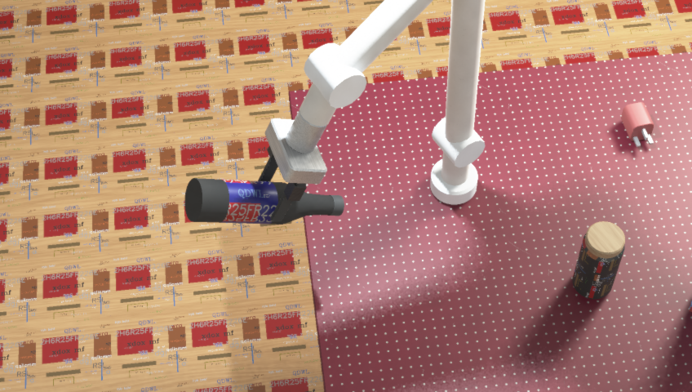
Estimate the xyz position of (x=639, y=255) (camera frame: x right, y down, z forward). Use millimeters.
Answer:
(462, 93, 2037)

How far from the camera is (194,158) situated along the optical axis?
2958mm

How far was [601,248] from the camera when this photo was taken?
74.22 inches

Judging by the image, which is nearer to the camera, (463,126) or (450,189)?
(463,126)

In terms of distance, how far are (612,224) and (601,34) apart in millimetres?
1344

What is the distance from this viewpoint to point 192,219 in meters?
1.771

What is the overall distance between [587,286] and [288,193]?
508mm

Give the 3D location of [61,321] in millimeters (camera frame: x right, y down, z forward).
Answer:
(-599, 264, 2725)

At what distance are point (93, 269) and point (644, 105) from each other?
4.147 feet

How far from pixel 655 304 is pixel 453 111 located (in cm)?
43.7

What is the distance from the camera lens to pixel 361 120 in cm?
219.0

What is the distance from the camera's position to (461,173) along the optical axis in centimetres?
204.5

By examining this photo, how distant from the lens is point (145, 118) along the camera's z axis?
302.3cm

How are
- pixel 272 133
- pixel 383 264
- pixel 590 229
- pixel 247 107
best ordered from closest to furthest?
pixel 272 133, pixel 590 229, pixel 383 264, pixel 247 107

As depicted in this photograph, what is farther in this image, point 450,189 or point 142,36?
point 142,36

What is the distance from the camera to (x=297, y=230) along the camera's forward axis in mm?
2847

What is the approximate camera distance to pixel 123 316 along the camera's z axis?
8.958 ft
